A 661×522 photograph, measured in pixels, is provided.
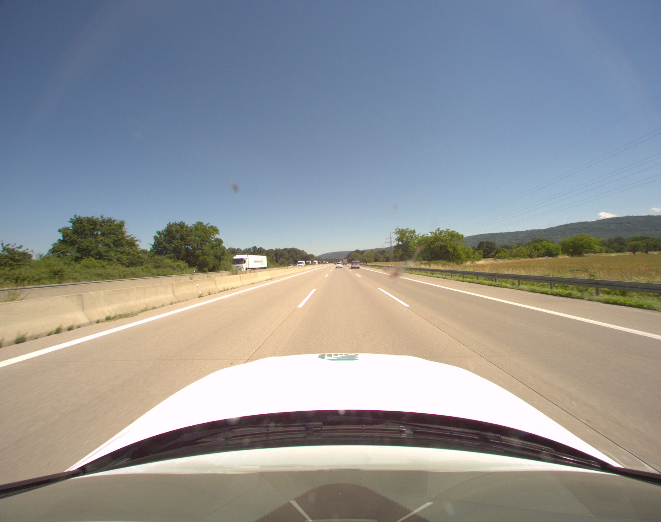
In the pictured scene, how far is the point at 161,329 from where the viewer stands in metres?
5.89

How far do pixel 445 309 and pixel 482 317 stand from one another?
1.28 m

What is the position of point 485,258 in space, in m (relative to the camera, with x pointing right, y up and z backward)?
(41.38, 0.40, -68.11)

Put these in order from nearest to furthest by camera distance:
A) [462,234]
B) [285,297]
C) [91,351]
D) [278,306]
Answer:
1. [91,351]
2. [278,306]
3. [285,297]
4. [462,234]

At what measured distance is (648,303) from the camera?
293 inches

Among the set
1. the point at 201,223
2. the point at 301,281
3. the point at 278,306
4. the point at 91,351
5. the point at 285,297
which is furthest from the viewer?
the point at 201,223

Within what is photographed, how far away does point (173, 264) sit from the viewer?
50.3 meters

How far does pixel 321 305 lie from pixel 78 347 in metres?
6.02

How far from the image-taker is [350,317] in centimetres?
694

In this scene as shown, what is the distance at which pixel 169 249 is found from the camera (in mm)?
53401

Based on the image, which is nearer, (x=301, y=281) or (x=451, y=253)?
(x=301, y=281)

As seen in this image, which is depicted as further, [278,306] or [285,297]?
[285,297]

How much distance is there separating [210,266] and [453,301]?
59.8m

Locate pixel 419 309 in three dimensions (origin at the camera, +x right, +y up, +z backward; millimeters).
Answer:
(2635, -1546, -7702)

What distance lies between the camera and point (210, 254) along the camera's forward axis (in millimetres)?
57496

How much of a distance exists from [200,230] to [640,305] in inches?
2557

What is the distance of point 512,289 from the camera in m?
12.4

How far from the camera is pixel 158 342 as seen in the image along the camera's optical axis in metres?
4.85

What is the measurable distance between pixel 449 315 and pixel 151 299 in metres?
9.94

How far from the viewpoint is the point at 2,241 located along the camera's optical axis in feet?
87.2

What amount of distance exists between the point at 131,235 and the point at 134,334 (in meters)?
51.1

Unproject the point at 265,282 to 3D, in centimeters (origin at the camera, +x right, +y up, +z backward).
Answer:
(-565, -182, -1998)

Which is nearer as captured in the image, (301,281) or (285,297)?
(285,297)
